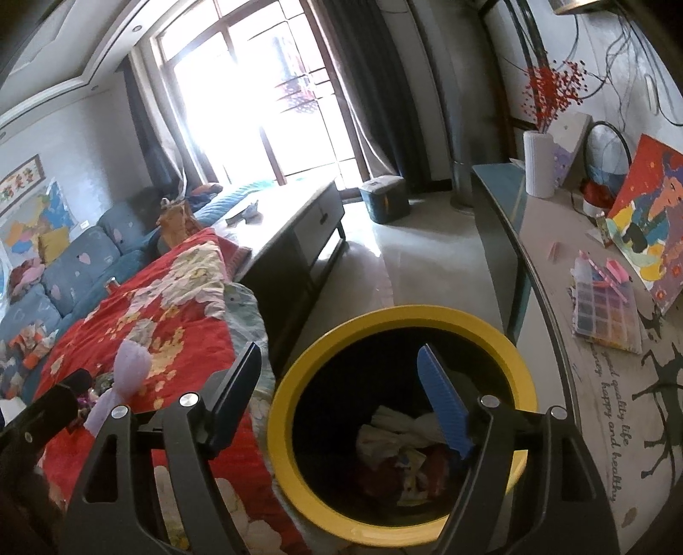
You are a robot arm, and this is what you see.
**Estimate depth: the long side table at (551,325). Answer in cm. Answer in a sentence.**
In this image, the depth of the long side table at (551,325) is roughly 31.9 centimeters.

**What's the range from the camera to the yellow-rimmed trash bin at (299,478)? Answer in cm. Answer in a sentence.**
The estimated depth of the yellow-rimmed trash bin at (299,478) from the camera is 19.1 centimeters.

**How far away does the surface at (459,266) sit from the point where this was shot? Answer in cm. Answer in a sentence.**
Seen from the camera, the surface at (459,266) lies at a depth of 111.4 centimeters.

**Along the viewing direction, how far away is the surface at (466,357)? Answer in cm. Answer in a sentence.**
Measured from the camera, the surface at (466,357) is 27.4 centimeters away.

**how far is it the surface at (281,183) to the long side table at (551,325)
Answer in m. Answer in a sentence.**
In the real scene, the surface at (281,183) and the long side table at (551,325) are separated by 2.417 meters, point to point.

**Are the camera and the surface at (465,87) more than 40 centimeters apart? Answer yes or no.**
Yes.

